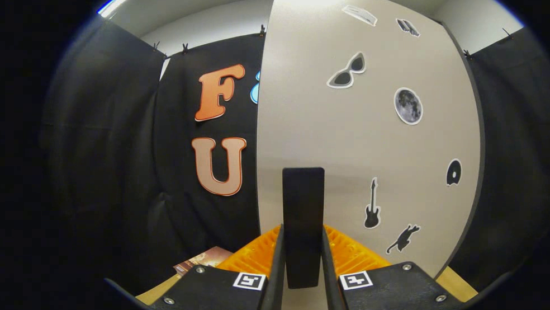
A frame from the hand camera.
3D distance between the guitar near (371, 204) and the shoe cabinet door near (367, 132): 9.6cm.
the shoe cabinet door near (367, 132) depth value: 18.3cm.
camera-to-point at (228, 178) distance: 80.2cm.
camera range gap the point at (204, 201) over the guitar near (371, 204): 66.9cm.
